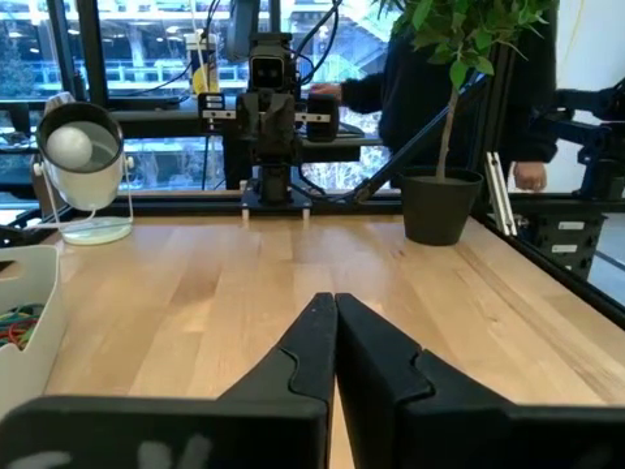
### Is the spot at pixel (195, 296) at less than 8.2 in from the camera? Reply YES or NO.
NO

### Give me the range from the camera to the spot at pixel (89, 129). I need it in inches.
I'd estimate 22.6 in.

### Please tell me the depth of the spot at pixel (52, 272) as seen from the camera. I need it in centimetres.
Maybe 39.6 cm.

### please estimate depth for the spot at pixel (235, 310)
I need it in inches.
Roughly 17.8 in.

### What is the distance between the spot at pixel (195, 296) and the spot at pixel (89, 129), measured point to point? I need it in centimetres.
30.1 cm

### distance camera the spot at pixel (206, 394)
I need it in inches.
13.0 in from the camera.

